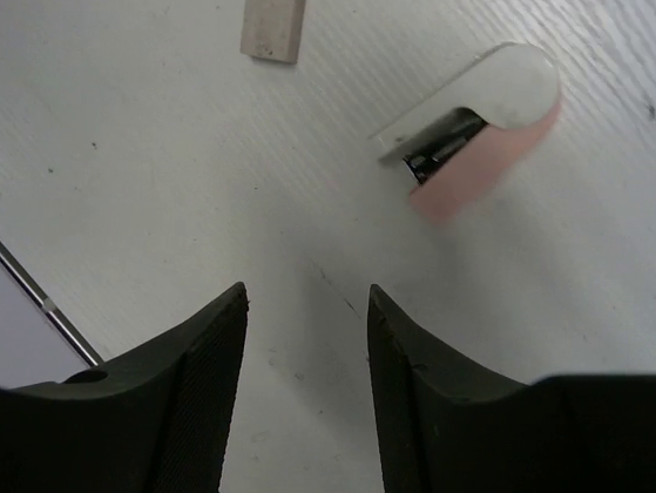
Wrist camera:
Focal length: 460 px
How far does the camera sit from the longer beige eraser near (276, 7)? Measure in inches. 6.7 in.
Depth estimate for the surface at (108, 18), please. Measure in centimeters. 20.3 cm.
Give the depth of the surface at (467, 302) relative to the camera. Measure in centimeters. 19.8 cm.
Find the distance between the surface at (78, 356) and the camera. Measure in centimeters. 27.9 cm.
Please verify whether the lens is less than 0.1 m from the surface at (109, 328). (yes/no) No.
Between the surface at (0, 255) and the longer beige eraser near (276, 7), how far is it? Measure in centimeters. 22.9 cm.
